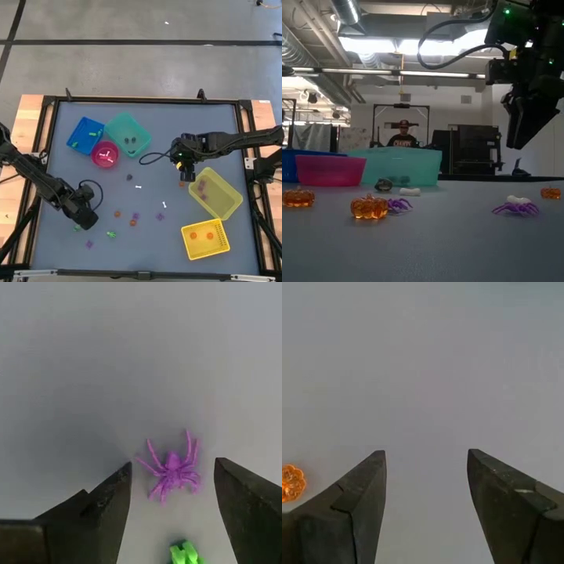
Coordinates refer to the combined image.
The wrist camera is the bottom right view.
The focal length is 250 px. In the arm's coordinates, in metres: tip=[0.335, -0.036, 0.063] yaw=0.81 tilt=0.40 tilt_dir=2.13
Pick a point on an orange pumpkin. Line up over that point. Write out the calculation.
Orange pumpkin: at (286, 482)
Where the gripper would land: (406, 451)
Gap right in the picture ~ -0.078 m
Gap up in the picture ~ -0.019 m
Picture right, in the arm's axes = (cos(yaw), sin(yaw)) = (cos(0.81), sin(0.81)) = (0.689, 0.724)
Picture up, in the arm's axes = (-sin(yaw), cos(yaw)) = (-0.724, 0.689)
Move = gap right * picture right + gap up * picture up = -0.078 * (0.689, 0.724) + (-0.019) * (-0.724, 0.689) = (-0.040, -0.070) m
Target = tip + move = (0.335, -0.036) + (-0.040, -0.070) = (0.295, -0.106) m
Length of the move = sqrt((-0.040)**2 + (-0.070)**2) = 0.081 m
Lined up before the move (within 0.02 m)? 0.081 >= 0.02, so no
